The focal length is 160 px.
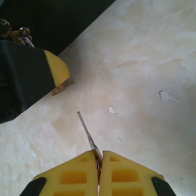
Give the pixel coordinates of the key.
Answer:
(86, 130)

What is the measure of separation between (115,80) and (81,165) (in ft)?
0.336

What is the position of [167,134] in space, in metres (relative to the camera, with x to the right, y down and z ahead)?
(0.054, 0.028, 0.123)

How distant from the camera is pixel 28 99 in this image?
0.123m

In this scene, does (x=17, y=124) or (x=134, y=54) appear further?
(x=17, y=124)

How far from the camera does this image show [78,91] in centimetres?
18.9

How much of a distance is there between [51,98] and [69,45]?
75mm

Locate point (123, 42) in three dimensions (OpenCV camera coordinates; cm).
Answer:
(2.5, -5.5, 16.0)

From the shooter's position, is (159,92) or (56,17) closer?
(159,92)

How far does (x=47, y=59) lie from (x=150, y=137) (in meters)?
0.112

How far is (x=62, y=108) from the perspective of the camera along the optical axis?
0.663 feet

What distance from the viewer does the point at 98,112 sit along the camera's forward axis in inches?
6.56

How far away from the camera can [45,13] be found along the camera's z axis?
6.08 inches

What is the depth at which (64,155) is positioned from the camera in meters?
0.187

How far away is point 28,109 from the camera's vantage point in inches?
9.95

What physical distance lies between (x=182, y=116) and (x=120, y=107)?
0.054 metres

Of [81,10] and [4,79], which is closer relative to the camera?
[4,79]

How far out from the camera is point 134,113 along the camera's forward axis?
14.2 cm

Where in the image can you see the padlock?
[59,88]
